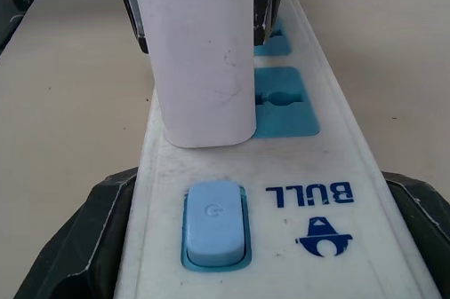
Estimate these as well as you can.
Could you tell me the width of the blue switch at <214, 232> (inches)?
0.4 inches
Length of the blue switch at <214, 232> (longest side) (inches)?
0.6 inches
What's the depth to the blue switch at <214, 232>?
(a) 2.5 inches
(b) 1.6 inches
(a)
